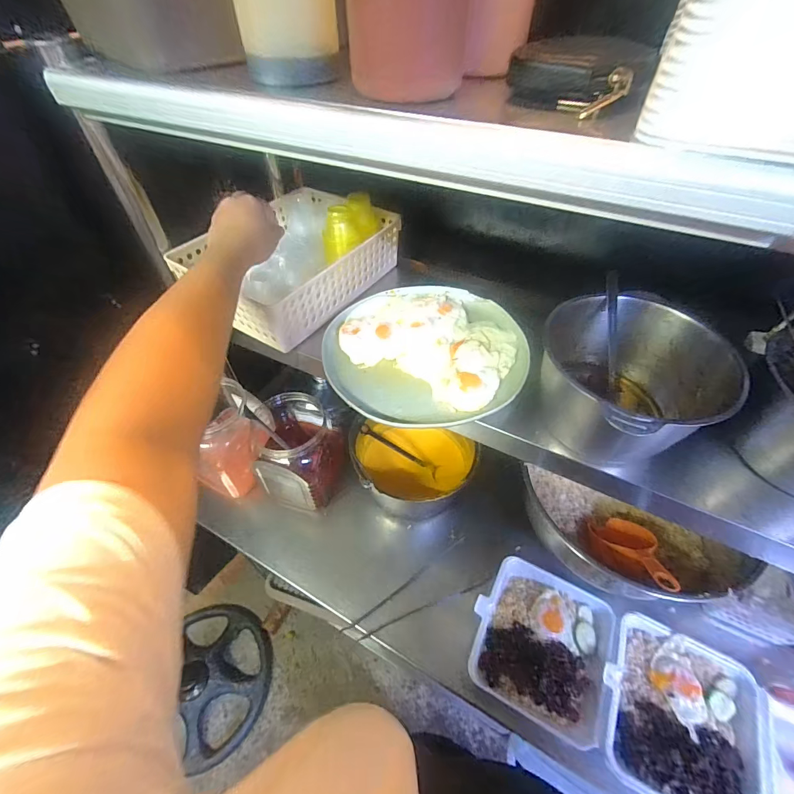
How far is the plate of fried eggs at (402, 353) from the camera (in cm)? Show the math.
Edge pixels: (321, 353), (529, 353)
Actual size: about 27.6 cm
Size in the image = 529 - 321 = 208 px
Focal length: about 380 px
Distance from the camera = focal length * actual size / size in the image = 380 * 27.6 / 208 = 50.4 cm
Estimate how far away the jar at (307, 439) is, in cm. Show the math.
Edge pixels: (301, 392), (301, 510)
Actual size: about 21.1 cm
Size in the image = 510 - 392 = 118 px
Distance from the camera = focal length * actual size / size in the image = 380 * 21.1 / 118 = 67.9 cm
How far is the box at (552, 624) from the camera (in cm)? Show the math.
Edge pixels: (508, 557), (595, 748)
Actual size: about 29.6 cm
Size in the image = sqrt((595 - 508)^2 + (748 - 557)^2) = 210 px
Distance from the camera = focal length * actual size / size in the image = 380 * 29.6 / 210 = 53.6 cm
